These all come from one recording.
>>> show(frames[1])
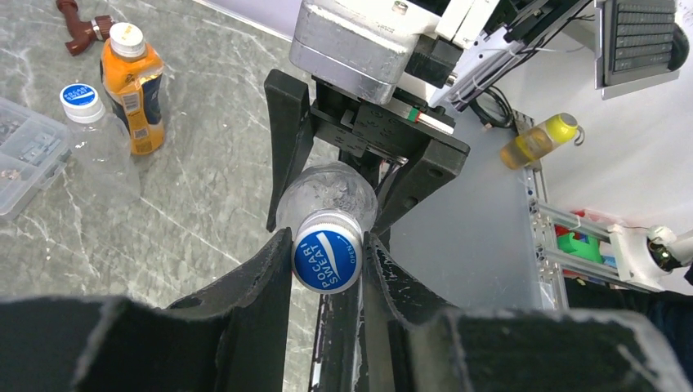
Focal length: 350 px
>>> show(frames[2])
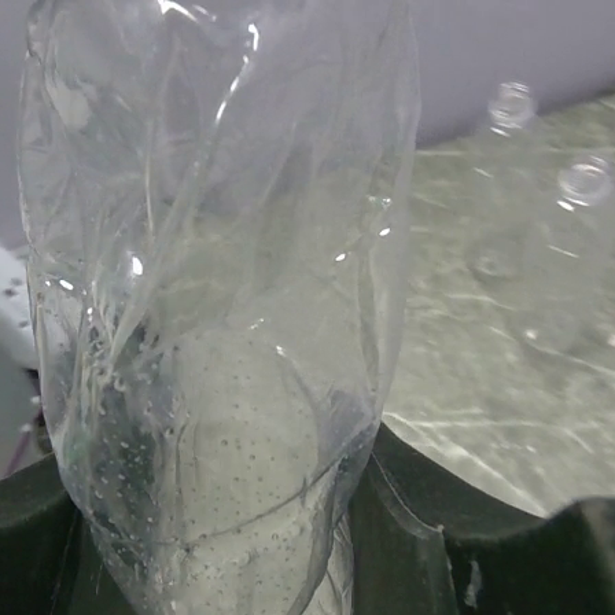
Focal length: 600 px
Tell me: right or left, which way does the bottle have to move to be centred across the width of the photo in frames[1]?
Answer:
right
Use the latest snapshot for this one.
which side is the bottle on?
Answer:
right
